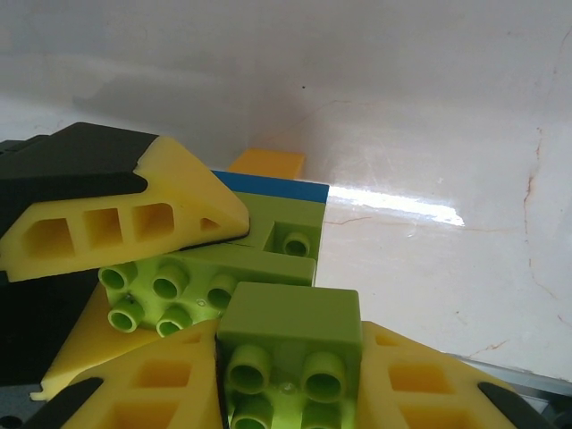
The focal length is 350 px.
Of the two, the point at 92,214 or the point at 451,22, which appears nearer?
the point at 92,214

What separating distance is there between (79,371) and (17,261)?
0.041m

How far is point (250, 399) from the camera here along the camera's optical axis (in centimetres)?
7.9

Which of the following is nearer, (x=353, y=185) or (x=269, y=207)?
(x=269, y=207)

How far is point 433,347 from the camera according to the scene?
0.227m

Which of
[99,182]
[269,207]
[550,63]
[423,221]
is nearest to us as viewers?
[99,182]

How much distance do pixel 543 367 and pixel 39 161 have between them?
0.917 ft

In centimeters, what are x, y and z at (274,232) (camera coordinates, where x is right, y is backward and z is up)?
(-0.3, -11.5, -0.6)

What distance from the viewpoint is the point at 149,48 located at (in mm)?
178

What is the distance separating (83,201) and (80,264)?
17mm

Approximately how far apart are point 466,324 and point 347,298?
168 millimetres

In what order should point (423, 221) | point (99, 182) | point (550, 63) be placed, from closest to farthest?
point (99, 182)
point (550, 63)
point (423, 221)

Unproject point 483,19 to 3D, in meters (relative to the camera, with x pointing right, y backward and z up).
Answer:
(0.083, -0.146, 0.082)

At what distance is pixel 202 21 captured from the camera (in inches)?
6.60

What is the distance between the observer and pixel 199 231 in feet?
0.324

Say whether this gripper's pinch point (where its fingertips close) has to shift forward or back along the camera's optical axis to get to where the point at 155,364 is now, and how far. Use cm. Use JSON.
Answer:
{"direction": "back", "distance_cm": 2.3}

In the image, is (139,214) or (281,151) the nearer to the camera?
(139,214)

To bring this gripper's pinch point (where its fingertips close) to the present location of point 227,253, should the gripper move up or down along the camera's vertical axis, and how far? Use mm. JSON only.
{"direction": "up", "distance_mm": 23}

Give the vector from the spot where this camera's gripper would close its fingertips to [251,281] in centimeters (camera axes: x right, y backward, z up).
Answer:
(-1.0, -0.4, 1.5)

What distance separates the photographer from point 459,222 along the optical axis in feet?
0.613

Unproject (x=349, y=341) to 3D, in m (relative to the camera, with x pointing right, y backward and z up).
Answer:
(0.014, -0.074, -0.027)

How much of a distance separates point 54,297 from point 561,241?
235mm

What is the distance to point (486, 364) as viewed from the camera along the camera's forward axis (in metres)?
0.224

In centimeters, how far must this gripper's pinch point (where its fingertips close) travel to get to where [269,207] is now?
4.5

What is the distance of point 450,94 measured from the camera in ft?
0.527

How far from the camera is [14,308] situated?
120mm

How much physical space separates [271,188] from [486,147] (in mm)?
111
